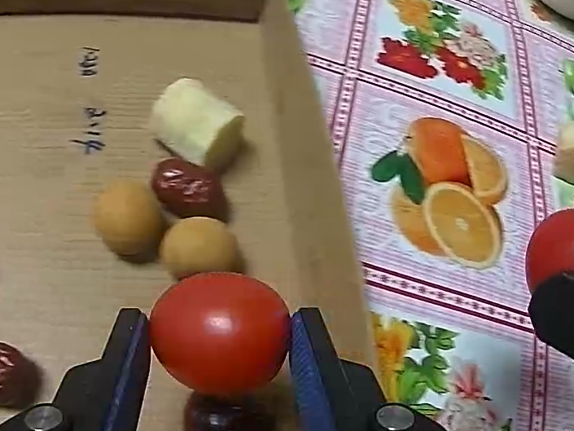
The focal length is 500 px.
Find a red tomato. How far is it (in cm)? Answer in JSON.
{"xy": [217, 329], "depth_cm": 11.0}
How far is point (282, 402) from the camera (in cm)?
17.2
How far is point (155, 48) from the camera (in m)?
0.263
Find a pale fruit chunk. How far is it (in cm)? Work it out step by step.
Position in the image: (194, 124)
Edge pixels: (160, 97), (236, 153)
Size in the image = sqrt((236 - 160)^2 + (153 - 97)^2) = 94 px
True size: about 4.1 cm
Distance from the camera = focal length * true size / size in the image = 500 * 4.1 / 94 = 21.8 cm
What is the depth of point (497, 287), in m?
0.210
